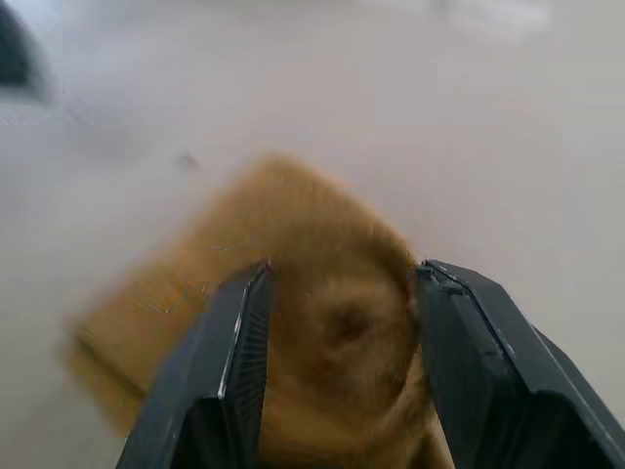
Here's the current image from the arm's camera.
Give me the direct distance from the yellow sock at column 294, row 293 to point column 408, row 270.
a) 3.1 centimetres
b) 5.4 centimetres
a) 3.1 centimetres
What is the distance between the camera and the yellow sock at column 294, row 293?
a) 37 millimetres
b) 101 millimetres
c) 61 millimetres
b) 101 millimetres
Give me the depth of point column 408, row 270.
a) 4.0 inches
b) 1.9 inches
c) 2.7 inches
a) 4.0 inches
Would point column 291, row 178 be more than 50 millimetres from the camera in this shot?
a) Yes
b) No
a) Yes
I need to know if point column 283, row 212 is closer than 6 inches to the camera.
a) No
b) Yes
b) Yes
